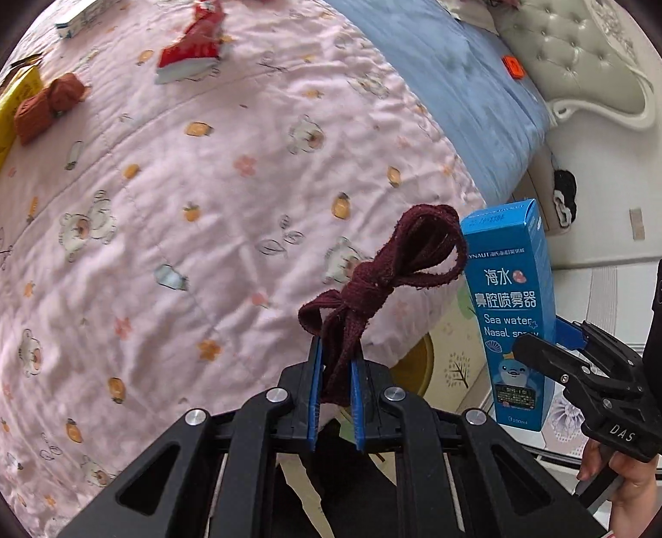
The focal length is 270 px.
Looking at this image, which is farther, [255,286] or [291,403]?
[255,286]

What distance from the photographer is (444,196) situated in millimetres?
283

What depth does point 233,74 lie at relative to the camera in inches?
7.38

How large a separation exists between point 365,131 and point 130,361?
29.2 cm

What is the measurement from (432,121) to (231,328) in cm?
33.5

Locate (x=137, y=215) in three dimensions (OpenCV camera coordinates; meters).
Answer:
(-0.142, -0.041, 0.154)

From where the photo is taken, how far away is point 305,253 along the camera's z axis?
0.209 m

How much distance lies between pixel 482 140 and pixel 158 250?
496 mm

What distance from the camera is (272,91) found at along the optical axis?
20.4 centimetres

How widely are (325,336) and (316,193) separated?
5.69 inches

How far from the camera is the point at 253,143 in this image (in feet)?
0.635

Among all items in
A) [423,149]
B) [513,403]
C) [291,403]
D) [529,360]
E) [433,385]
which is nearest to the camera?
[291,403]

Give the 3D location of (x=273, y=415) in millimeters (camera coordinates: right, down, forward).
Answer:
(-18, 45, 71)

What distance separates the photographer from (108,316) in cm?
13.8

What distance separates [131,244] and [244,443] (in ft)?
0.550

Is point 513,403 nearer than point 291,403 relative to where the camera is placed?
No

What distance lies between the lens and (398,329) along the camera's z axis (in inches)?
9.81

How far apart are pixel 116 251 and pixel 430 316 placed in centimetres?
31.7

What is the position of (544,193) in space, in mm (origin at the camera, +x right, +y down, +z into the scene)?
(957, -350, 866)

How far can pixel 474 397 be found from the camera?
1021 millimetres

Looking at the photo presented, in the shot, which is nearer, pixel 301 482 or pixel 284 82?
pixel 284 82

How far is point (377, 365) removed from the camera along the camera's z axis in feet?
0.308

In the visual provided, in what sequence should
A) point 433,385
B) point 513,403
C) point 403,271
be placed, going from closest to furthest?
point 403,271, point 513,403, point 433,385
